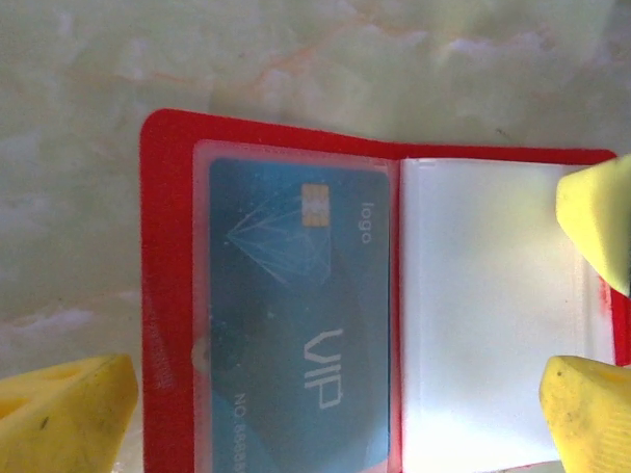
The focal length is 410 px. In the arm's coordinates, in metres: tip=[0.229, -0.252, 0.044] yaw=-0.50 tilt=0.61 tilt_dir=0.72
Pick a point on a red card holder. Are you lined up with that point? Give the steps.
Red card holder: at (166, 234)
Spot straight below the gripper: (325, 338)
Error right in the picture ≈ -0.039 m
Error up in the picture ≈ 0.027 m
Picture right, in the arm's axes = (cos(yaw), sin(yaw)) = (cos(-0.50), sin(-0.50)) = (0.878, -0.479)
Picture up, in the arm's axes = (-sin(yaw), cos(yaw)) = (0.479, 0.878)
Move = error right × picture right + error up × picture up = -0.039 × (0.878, -0.479) + 0.027 × (0.479, 0.878) = (-0.021, 0.042) m
Target = tip + move = (0.229, -0.252) + (-0.021, 0.042) = (0.208, -0.210) m
Length of the move = √((-0.021)² + 0.042²) = 0.047 m
Lined up (within 0.02 m)? 0.047 ≥ 0.02, so no
